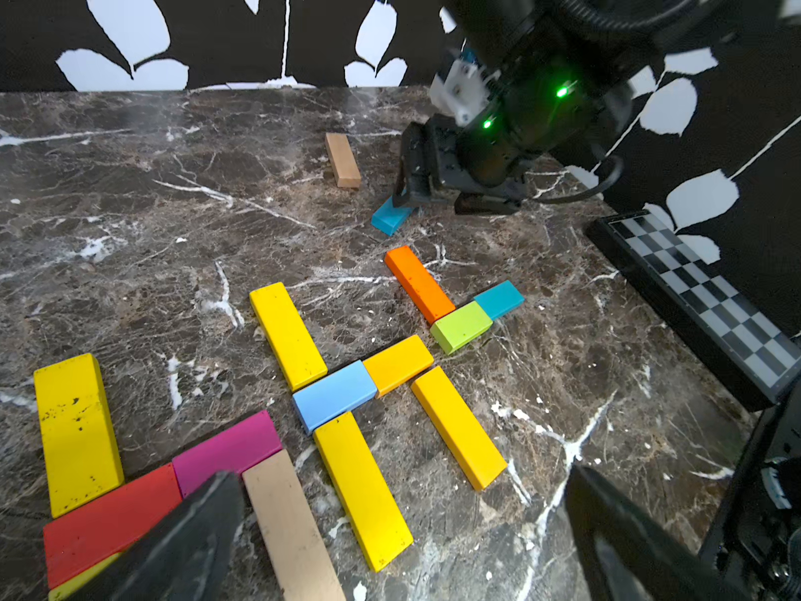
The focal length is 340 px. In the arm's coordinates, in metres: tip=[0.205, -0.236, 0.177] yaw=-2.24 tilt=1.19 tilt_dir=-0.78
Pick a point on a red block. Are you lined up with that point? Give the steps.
Red block: pixel (111, 522)
Spot straight below the gripper: (328, 547)
Error right in the image ≈ -0.122 m
Error up in the image ≈ 0.006 m
Image right, in the arm's axes = (cos(yaw), sin(yaw)) = (cos(-2.24), sin(-2.24)) = (-0.620, -0.784)
Image up, in the arm's axes = (-sin(yaw), cos(yaw)) = (0.784, -0.620)
Move = error right × image right + error up × image up = -0.122 × (-0.620, -0.784) + 0.006 × (0.784, -0.620) = (0.080, 0.092) m
Target = tip + move = (0.205, -0.236) + (0.080, 0.092) = (0.285, -0.144) m
Length of the move = √(0.080² + 0.092²) = 0.122 m
Lined up (within 0.02 m)? 0.122 ≥ 0.02, so no
